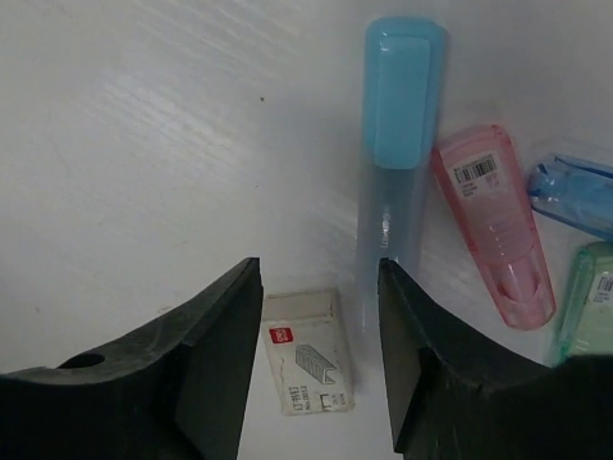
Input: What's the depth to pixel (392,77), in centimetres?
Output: 15 cm
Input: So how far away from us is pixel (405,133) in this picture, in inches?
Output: 6 in
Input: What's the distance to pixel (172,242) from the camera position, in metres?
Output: 0.20 m
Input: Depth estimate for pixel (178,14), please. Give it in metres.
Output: 0.16 m
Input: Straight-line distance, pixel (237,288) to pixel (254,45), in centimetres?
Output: 9 cm
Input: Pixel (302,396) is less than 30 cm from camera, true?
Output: yes
